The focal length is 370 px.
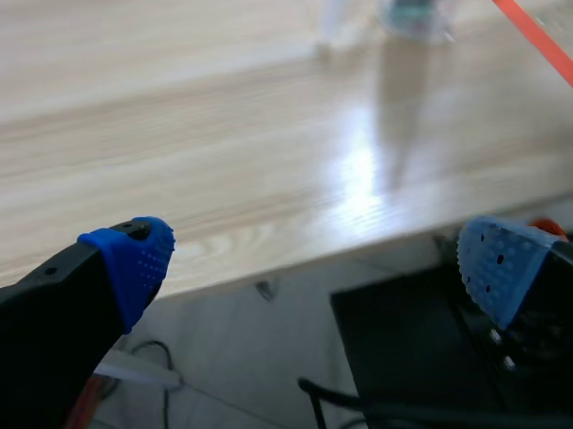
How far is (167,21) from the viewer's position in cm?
39.2

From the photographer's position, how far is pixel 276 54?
1.166 feet

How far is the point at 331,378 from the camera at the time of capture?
2.838 ft

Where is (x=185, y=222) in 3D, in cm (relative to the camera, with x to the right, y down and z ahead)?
(-7.4, 0.6, 27.3)

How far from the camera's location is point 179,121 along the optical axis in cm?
32.1

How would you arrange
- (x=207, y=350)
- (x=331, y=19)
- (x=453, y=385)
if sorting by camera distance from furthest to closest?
1. (x=207, y=350)
2. (x=453, y=385)
3. (x=331, y=19)

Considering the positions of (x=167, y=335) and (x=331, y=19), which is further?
(x=167, y=335)

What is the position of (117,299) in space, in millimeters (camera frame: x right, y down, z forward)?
(-42, 21, 91)

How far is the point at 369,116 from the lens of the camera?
0.312 meters

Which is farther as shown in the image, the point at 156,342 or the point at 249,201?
the point at 156,342

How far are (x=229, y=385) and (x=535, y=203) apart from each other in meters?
0.798

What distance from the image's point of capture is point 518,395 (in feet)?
1.301

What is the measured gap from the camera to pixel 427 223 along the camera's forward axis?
10.32 inches

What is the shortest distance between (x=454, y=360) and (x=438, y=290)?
0.083m

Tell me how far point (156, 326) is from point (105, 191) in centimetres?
74.9

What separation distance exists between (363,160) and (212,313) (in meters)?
0.768

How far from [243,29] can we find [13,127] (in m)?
0.233

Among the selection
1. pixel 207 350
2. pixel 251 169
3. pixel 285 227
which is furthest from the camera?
pixel 207 350

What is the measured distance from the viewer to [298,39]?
0.364m

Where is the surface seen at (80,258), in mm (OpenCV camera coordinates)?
(-45, 9, 80)

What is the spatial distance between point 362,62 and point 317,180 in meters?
0.137

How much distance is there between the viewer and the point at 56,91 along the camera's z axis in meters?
0.350
